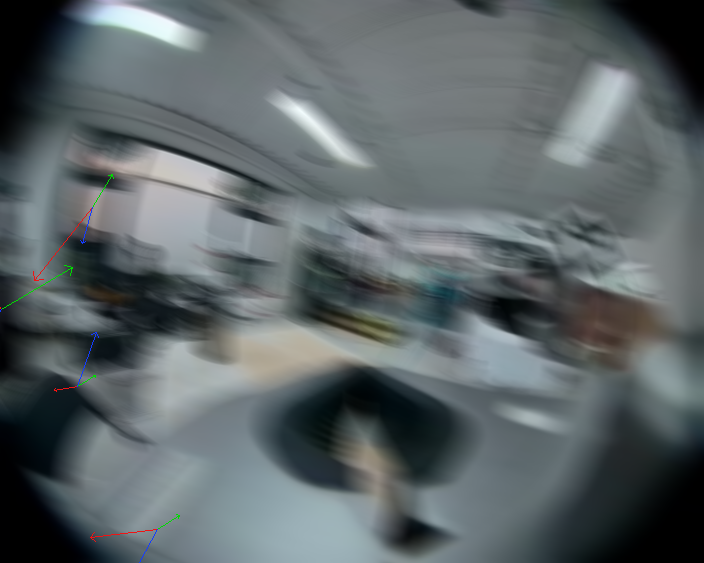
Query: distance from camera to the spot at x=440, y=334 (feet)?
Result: Approximately 8 feet.
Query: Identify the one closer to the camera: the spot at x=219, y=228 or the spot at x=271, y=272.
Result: The spot at x=219, y=228, by the look of it.
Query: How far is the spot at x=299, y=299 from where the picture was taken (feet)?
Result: I'd estimate 10 feet.
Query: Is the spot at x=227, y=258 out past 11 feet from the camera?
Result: Nope.
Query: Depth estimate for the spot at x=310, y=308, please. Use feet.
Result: Somewhere near 10 feet.
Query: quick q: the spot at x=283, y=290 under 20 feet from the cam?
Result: Yep.
